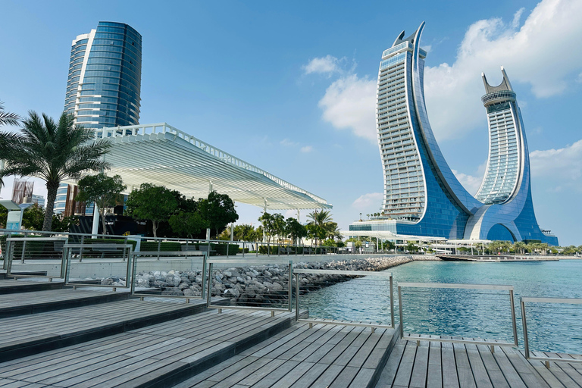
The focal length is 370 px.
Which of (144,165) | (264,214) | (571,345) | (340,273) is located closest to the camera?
(340,273)

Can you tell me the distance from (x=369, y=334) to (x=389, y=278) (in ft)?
2.65

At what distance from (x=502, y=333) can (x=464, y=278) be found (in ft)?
69.1

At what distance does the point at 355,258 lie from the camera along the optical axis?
42.8m

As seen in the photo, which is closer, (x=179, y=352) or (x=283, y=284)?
(x=179, y=352)

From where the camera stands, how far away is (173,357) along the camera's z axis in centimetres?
353

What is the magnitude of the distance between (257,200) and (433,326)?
3801cm

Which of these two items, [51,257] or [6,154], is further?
[6,154]

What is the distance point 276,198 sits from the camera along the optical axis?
4438 cm

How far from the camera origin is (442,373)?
3.62 meters

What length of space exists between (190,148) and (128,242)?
9.01m

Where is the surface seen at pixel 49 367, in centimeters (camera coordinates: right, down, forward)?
(-211, 152, 322)

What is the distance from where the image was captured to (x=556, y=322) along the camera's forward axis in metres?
12.0

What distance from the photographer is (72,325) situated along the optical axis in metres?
4.41

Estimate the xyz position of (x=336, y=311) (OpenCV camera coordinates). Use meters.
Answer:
(1.57, 4.11, 12.81)

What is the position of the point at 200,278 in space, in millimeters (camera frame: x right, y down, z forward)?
(-3474, 3241, 14094)

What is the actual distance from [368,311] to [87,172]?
2099 centimetres

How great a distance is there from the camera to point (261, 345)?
4395 mm

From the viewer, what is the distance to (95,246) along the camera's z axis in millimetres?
7707

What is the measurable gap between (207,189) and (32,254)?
34.5 meters

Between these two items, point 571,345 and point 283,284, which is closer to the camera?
point 571,345

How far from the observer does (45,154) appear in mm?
17500

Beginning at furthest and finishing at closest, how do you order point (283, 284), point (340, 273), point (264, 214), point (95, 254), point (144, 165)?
1. point (264, 214)
2. point (144, 165)
3. point (283, 284)
4. point (95, 254)
5. point (340, 273)
